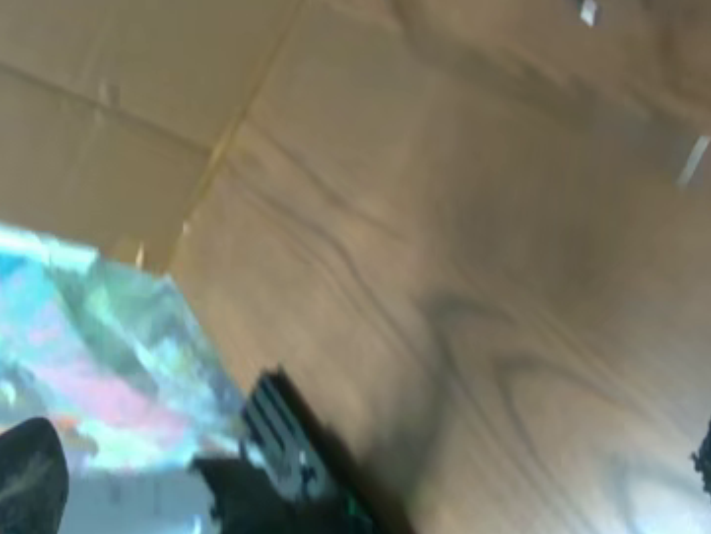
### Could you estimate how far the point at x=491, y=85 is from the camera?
0.574m

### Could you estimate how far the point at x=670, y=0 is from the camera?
0.460m

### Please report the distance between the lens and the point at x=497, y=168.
0.545m

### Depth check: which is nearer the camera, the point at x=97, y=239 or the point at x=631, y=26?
The point at x=631, y=26

